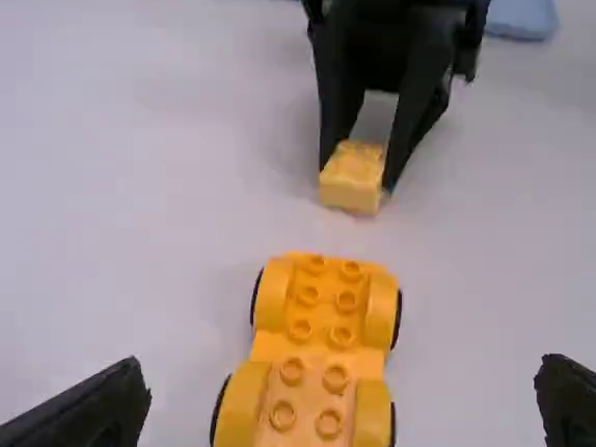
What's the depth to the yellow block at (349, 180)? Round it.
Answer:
9 in
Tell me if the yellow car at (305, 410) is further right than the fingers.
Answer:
no
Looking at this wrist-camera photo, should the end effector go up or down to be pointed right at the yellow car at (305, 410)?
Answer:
down
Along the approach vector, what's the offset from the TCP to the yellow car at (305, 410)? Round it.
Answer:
1 in
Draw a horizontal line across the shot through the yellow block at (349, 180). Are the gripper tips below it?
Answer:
yes
